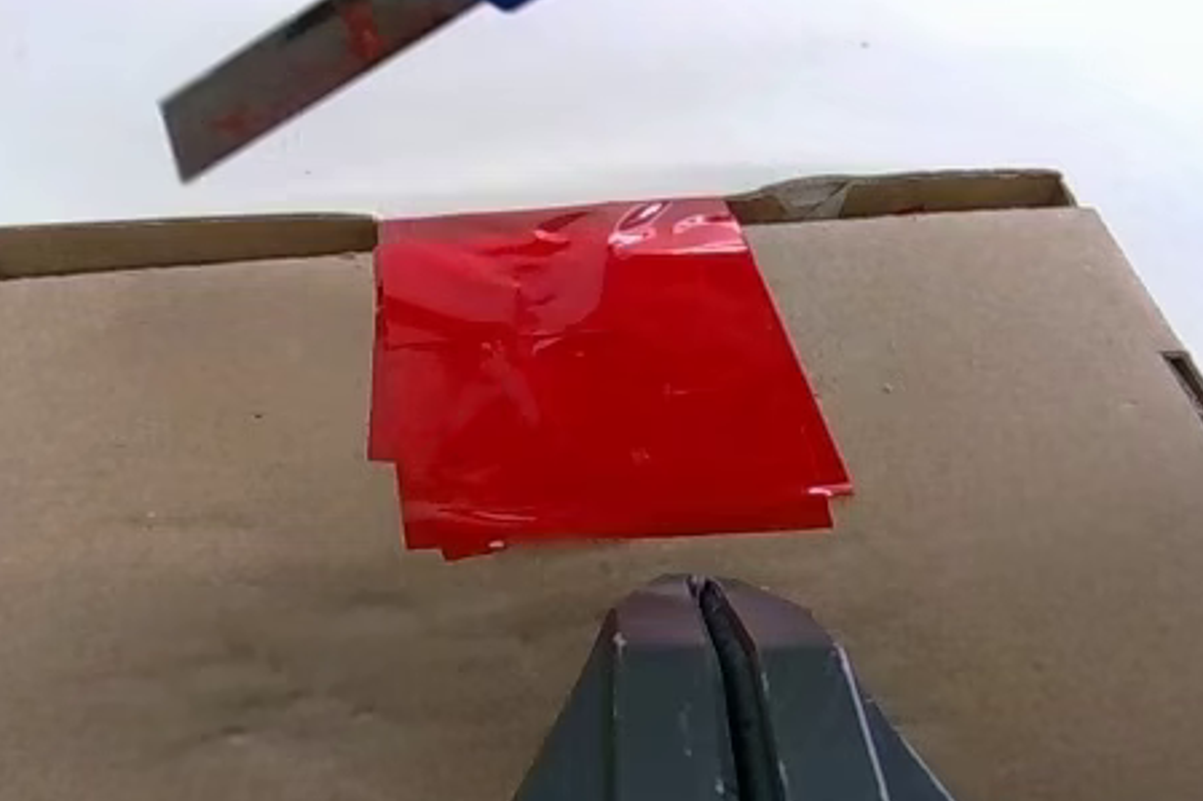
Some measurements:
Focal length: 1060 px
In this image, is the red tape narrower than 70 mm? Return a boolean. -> True
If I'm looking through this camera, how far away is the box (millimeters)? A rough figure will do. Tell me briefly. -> About 96 mm.
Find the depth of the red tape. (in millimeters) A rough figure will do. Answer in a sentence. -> That's 122 mm.
